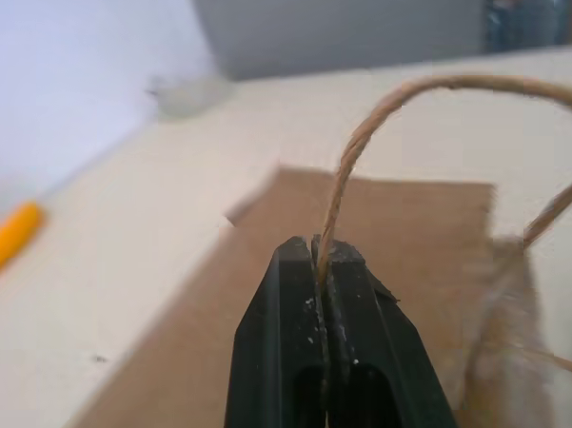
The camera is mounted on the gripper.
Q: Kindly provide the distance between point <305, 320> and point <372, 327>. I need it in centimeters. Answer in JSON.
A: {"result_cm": 1.1}
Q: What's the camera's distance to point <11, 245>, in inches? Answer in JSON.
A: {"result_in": 18.8}
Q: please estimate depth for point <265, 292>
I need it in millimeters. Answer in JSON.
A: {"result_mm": 71}
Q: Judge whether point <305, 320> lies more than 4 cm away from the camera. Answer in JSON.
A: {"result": true}
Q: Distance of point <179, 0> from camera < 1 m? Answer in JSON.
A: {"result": true}
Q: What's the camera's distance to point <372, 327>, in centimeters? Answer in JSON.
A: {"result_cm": 6.2}
